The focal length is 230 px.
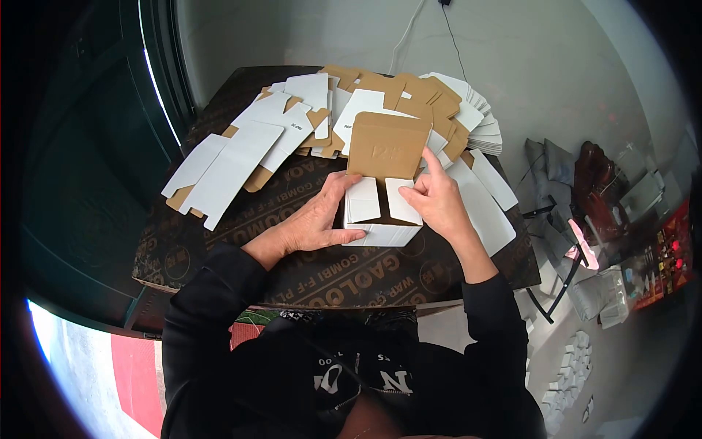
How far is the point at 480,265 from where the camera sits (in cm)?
28.3

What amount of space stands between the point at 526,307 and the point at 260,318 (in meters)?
1.659

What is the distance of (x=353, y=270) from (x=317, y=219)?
4.31 inches

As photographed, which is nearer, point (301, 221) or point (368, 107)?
point (301, 221)

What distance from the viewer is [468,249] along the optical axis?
0.284m

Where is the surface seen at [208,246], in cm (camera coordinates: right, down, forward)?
(-26.4, 4.1, 31.5)

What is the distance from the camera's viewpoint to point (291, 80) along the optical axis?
19.24 inches

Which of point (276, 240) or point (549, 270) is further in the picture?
point (549, 270)

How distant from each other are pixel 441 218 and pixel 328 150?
0.274m

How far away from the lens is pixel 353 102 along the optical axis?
45.6cm

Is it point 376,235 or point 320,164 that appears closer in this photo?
point 376,235

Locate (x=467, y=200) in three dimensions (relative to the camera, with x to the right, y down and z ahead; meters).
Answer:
(0.229, -0.049, 0.458)

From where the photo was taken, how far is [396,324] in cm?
59.6

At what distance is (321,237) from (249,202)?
172 mm

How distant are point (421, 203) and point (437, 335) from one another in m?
0.911

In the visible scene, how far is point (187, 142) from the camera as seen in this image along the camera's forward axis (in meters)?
0.405

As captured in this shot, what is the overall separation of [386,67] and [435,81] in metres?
0.525

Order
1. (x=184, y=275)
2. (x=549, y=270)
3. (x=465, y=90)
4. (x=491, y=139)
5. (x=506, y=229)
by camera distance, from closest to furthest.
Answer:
(x=184, y=275) → (x=506, y=229) → (x=465, y=90) → (x=491, y=139) → (x=549, y=270)

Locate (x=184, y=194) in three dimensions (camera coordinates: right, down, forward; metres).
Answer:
(-0.345, -0.054, 0.330)

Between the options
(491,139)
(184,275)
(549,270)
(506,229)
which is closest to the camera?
(184,275)

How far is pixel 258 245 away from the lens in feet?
0.954

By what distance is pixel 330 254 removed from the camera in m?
0.366

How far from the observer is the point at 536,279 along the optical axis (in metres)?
0.412
